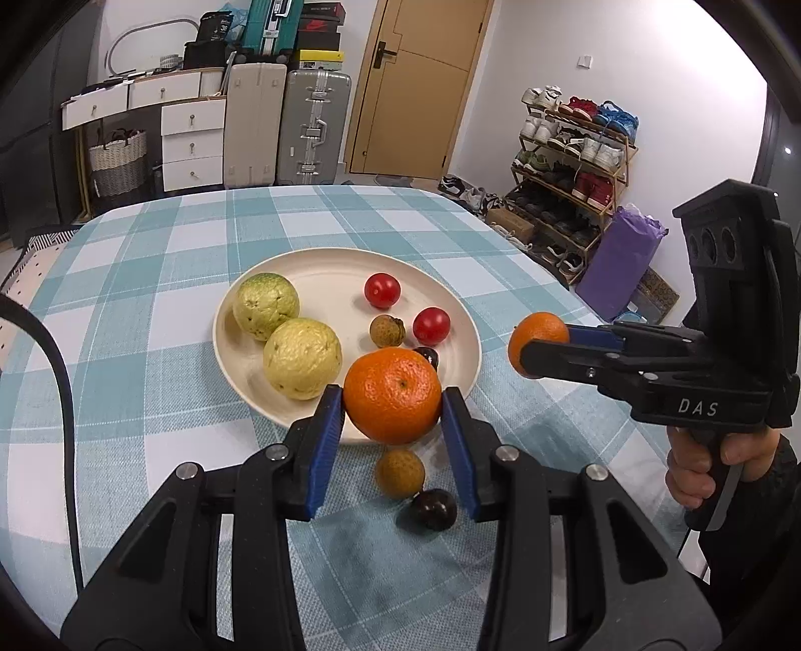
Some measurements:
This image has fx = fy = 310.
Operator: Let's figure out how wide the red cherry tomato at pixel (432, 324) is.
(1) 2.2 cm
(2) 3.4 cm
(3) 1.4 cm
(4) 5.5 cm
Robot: (2) 3.4 cm
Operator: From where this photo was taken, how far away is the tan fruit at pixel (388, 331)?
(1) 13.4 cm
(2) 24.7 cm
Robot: (2) 24.7 cm
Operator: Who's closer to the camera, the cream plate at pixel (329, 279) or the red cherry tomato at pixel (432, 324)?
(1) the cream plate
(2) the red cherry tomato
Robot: (2) the red cherry tomato
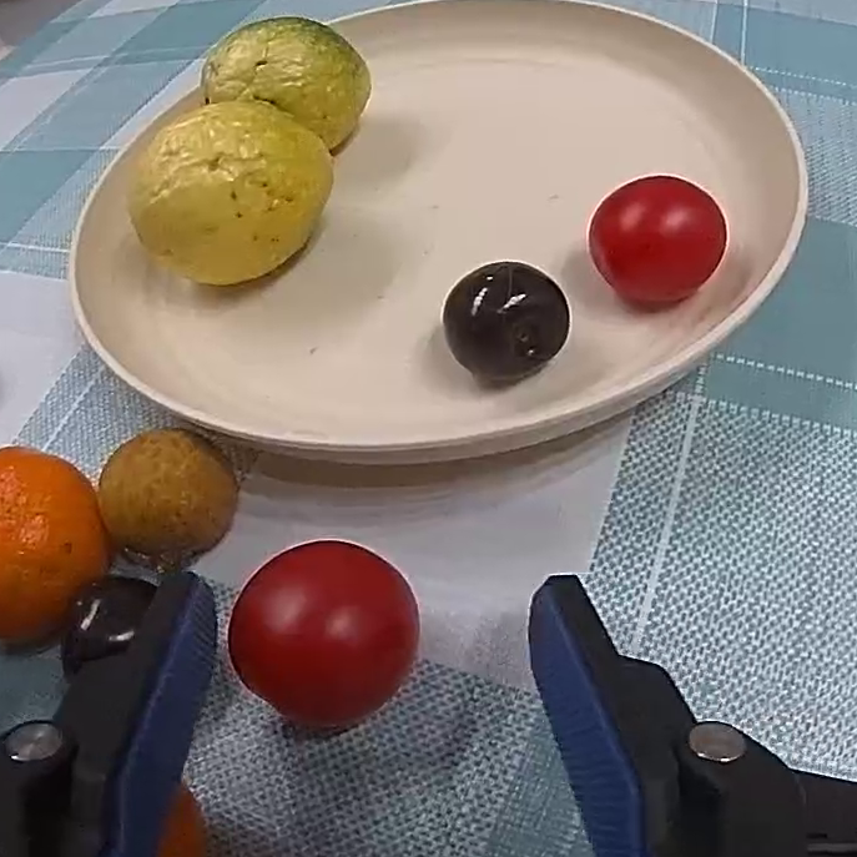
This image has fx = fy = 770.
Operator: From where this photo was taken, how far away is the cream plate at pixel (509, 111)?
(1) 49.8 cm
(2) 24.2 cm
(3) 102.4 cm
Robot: (2) 24.2 cm
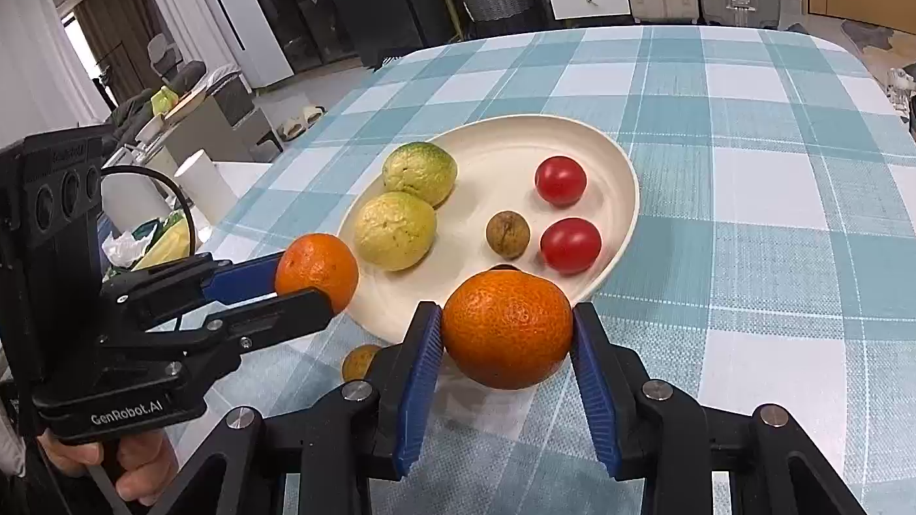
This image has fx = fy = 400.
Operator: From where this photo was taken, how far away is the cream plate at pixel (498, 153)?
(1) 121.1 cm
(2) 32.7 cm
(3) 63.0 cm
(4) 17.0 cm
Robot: (2) 32.7 cm
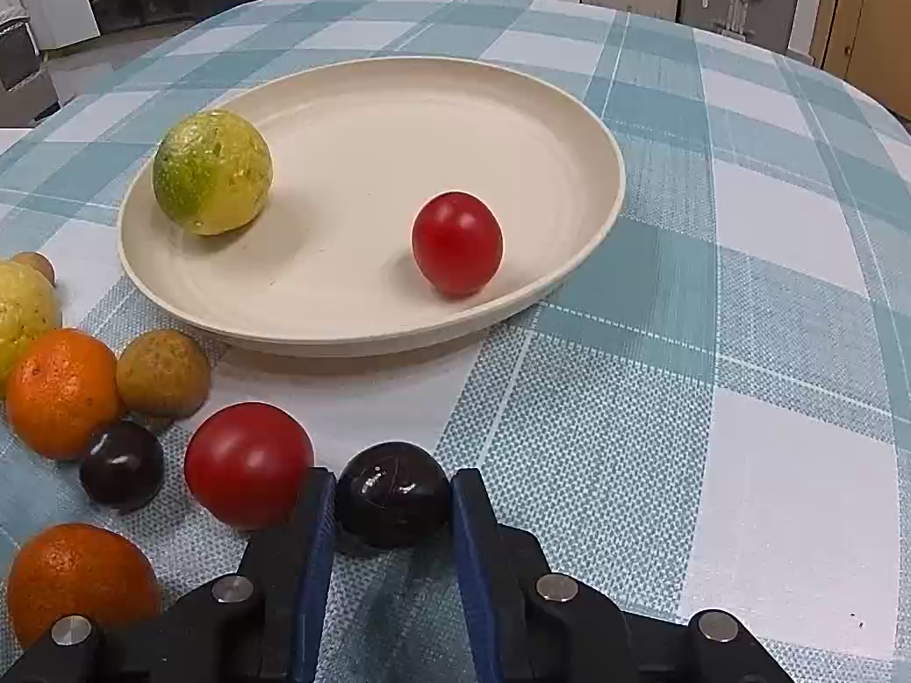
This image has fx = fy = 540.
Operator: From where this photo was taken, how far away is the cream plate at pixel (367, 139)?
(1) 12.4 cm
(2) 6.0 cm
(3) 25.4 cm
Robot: (3) 25.4 cm
